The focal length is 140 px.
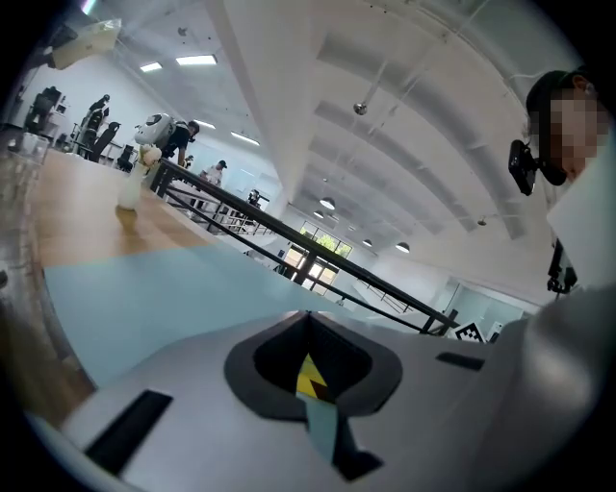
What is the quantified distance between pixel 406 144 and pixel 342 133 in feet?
5.053

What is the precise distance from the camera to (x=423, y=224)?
4.257m

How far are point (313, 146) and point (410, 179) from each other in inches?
115.80

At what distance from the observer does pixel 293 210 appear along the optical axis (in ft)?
21.912

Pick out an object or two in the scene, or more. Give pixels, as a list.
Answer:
- pale bottle (129, 187)

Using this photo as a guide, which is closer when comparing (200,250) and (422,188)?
(200,250)

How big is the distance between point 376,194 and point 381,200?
308 millimetres

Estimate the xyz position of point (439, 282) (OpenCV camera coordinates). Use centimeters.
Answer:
(470.3, 139.8, 407.1)

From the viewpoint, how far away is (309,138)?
365.9 centimetres

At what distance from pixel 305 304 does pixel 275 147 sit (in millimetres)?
3023

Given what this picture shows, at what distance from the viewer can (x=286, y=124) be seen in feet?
7.402

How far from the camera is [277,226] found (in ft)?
3.042

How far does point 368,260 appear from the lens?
7024 millimetres

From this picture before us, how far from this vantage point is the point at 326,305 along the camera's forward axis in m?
0.758

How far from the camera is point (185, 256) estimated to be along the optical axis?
442mm

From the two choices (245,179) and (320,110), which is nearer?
(320,110)

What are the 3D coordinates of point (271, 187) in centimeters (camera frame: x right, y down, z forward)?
(-123.7, -191.3, 476.3)
